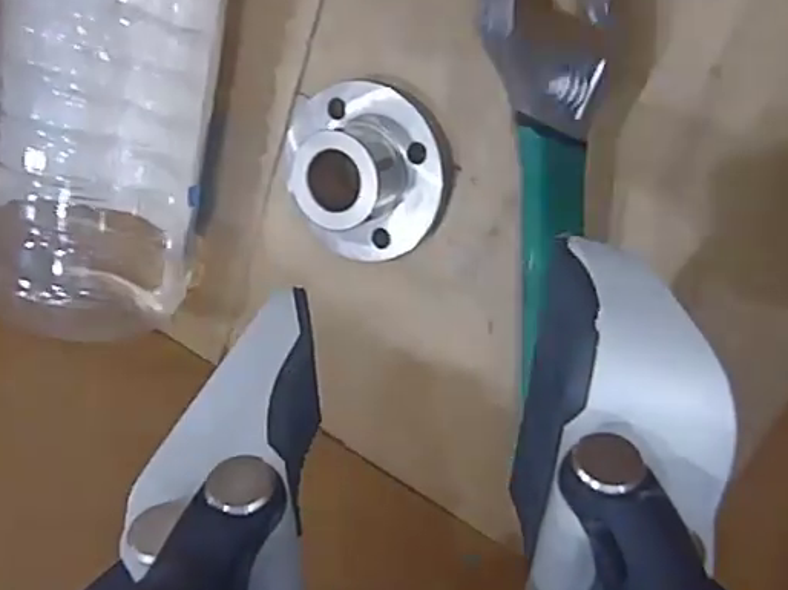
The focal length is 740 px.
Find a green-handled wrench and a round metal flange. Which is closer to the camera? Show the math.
Green-handled wrench: pixel (549, 135), depth ≈ 17.9 cm
Round metal flange: pixel (371, 167), depth ≈ 21.0 cm
Compare the depths: 17.9 < 21.0
Closer: green-handled wrench
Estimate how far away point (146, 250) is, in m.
0.24
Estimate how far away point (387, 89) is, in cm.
21.4
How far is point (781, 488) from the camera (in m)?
0.17
